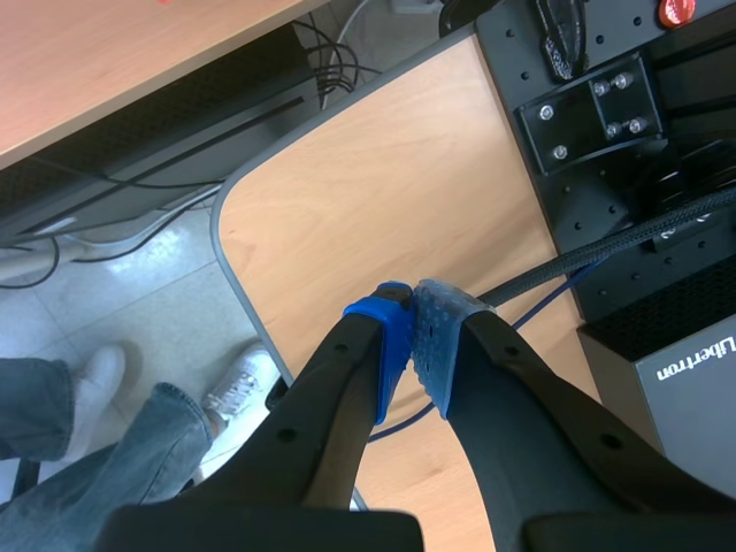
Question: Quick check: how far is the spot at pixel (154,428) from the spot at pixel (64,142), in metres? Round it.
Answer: 0.62 m or so.

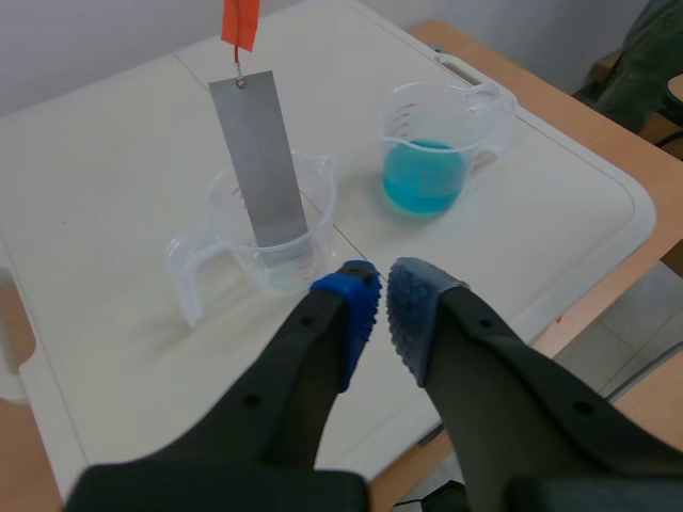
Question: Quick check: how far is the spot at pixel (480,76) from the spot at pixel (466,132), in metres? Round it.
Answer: 0.21 m or so.

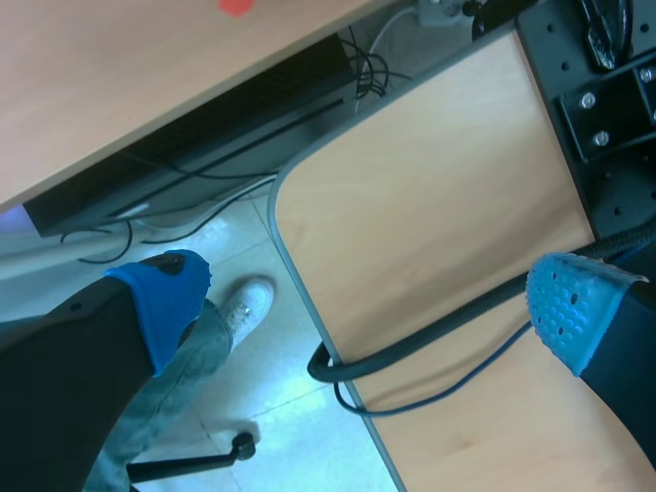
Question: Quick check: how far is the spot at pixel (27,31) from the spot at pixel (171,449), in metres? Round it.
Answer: 1.26 m or so.

